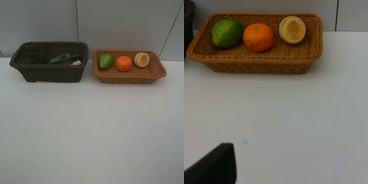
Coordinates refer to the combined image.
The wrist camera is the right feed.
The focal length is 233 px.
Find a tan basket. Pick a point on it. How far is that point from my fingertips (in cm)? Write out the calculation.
Where the fingertips would meet: at (312, 151), depth ≈ 12.0 cm
Tan basket: at (261, 63), depth ≈ 54.1 cm
Forward = object depth - fingertip depth = 54.1 - 12.0 = 42.1 cm
Right of the fingertips ≈ -10.9 cm
Down from the fingertips ≈ -9.8 cm
Total distance = sqrt(forward^2 + right^2 + down^2) = sqrt(42.1^2 + (-10.9)^2 + (-9.8)^2) = 44.6 cm
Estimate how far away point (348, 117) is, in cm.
49.8
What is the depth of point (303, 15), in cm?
68.5
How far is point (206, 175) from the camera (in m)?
0.090
